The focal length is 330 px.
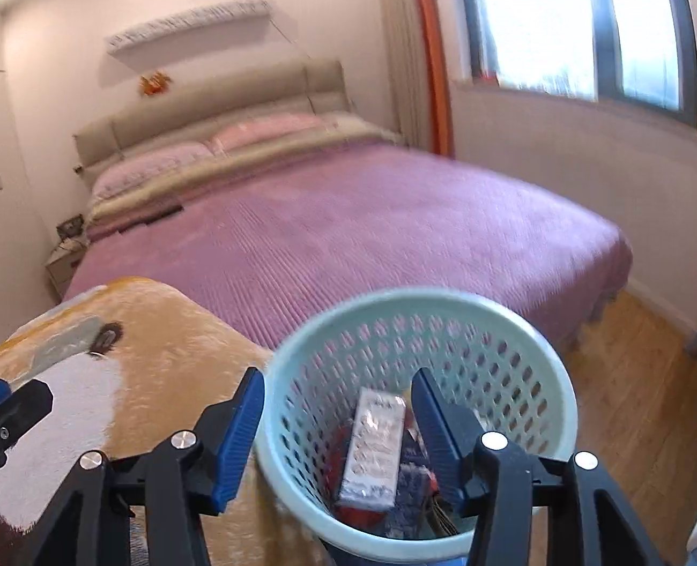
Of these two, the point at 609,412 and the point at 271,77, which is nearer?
the point at 609,412

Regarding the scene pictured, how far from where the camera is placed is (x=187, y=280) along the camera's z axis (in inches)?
31.05

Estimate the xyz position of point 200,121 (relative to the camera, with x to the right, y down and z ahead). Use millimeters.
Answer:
(-933, -1044, 1778)

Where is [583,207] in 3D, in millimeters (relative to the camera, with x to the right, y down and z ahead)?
(1248, -414, 1401)

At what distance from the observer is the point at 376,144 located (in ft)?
5.85

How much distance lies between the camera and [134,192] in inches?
51.90

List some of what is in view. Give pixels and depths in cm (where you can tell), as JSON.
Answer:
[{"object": "silvery patterned carton", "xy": [374, 456], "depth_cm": 30.1}, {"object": "bed", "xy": [342, 228], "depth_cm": 92.1}, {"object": "wood floor", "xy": [653, 378]}, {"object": "pale green perforated basket", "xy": [417, 421]}, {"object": "orange panda blanket", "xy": [170, 378], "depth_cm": 25.4}]

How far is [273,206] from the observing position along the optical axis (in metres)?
1.16

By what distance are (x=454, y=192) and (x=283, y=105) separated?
1.50 meters

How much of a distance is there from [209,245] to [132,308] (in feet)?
2.11

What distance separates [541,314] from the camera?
25.20 inches

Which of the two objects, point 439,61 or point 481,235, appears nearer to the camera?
point 481,235

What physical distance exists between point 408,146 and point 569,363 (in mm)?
2012

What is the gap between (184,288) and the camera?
2.488 ft

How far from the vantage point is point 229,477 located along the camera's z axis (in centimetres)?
7.3

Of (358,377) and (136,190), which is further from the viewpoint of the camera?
(136,190)

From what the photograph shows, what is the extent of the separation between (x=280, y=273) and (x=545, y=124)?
1640 millimetres

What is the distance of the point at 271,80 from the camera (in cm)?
187.7
